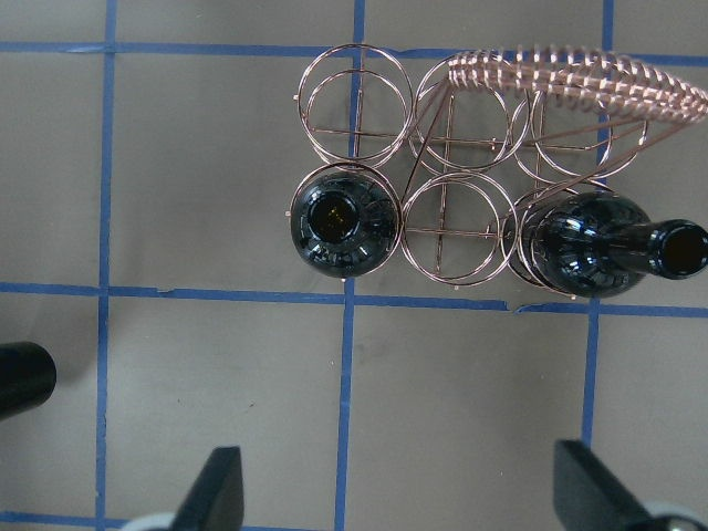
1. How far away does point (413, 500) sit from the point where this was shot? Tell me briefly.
Maybe 20.1 in.
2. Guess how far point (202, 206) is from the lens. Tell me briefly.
Somewhere near 19.8 in.
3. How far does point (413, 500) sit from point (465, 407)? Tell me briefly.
4.2 in
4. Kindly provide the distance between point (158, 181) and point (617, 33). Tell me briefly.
18.3 in
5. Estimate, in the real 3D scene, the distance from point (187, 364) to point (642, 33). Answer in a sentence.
The distance is about 21.4 in.
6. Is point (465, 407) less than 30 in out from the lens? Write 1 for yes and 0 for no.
1
